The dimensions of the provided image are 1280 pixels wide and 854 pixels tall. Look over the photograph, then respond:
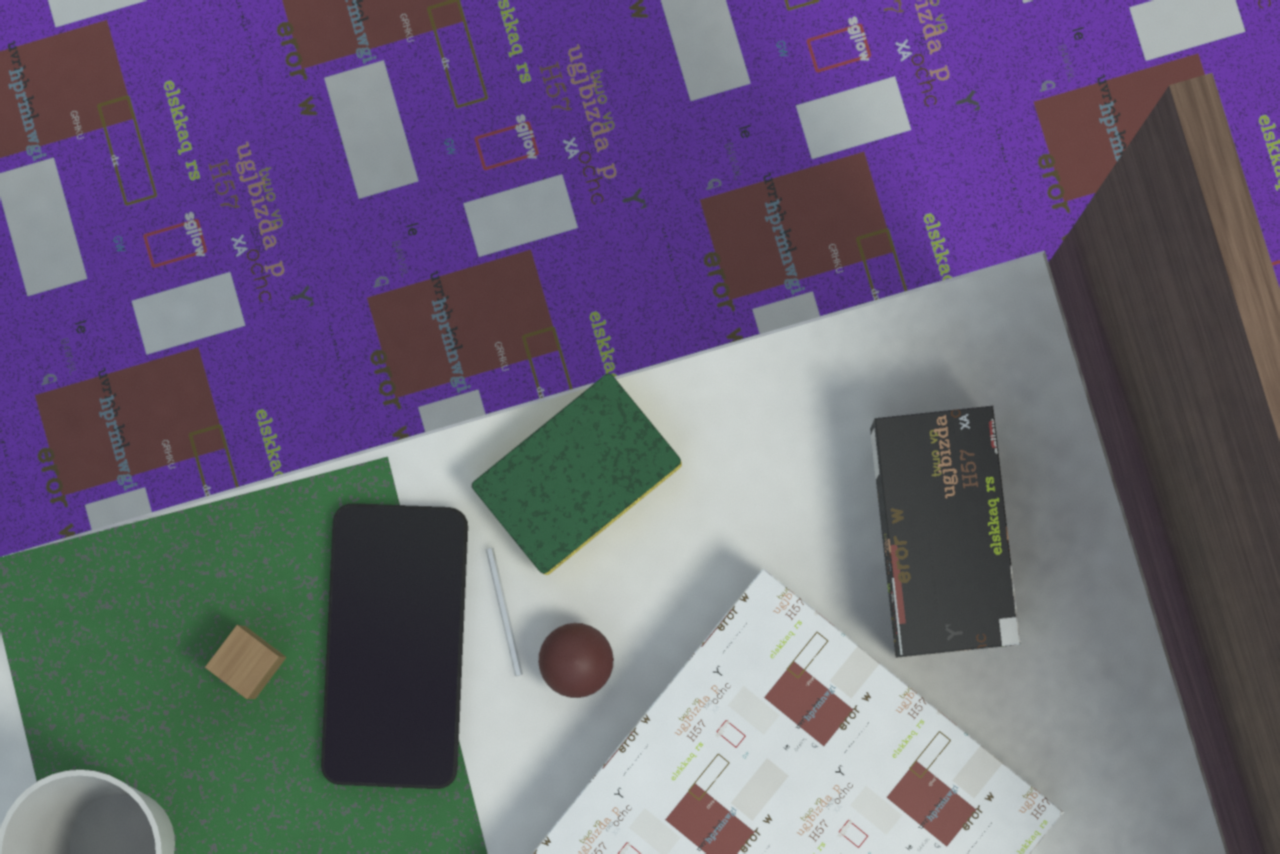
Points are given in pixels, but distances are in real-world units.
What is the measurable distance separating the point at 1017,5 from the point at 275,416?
2.255ft

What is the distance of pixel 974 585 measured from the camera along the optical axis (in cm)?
173.6

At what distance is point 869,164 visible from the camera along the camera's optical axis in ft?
8.39

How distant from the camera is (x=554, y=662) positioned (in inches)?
69.77

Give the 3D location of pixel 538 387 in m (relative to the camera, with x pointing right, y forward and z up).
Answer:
(-0.082, 2.552, 0.032)

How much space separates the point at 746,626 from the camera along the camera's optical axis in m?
1.76

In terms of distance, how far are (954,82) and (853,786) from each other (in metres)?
0.95

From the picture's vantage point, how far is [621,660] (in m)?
1.81

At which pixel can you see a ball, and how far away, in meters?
[575,660], 1.769 meters

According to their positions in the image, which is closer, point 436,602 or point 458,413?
point 436,602

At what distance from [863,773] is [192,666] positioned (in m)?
0.39

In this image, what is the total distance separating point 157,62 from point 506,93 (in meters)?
0.29

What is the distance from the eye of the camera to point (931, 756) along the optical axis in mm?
1749

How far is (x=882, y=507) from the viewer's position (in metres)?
1.77

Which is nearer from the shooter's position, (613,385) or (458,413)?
(613,385)

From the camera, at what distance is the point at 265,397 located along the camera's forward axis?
2.56 metres

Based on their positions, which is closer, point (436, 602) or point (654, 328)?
point (436, 602)

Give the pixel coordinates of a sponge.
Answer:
(577,474)

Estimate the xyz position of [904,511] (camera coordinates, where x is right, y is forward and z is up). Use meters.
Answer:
(0.146, 1.741, -0.047)
